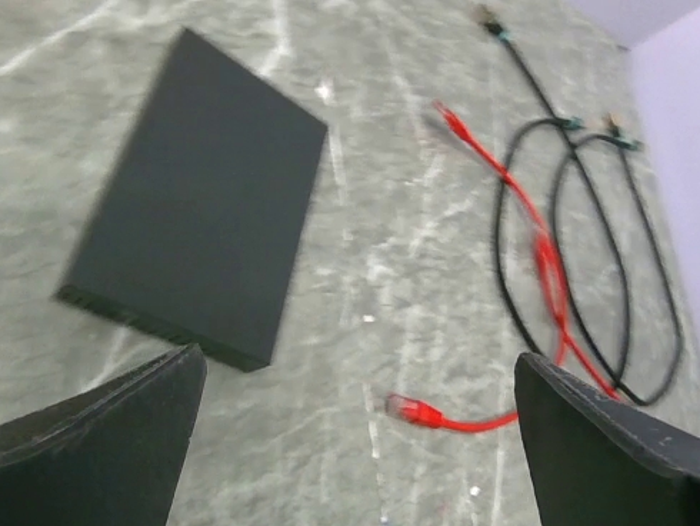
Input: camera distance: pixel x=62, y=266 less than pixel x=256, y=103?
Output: yes
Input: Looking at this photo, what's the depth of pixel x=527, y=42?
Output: About 0.638 m.
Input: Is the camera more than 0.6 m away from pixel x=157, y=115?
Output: no
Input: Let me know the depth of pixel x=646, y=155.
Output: 0.798 m from the camera.
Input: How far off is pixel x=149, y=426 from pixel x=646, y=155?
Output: roughly 0.851 m
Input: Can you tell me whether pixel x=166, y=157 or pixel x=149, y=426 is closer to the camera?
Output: Pixel x=149, y=426, I think.
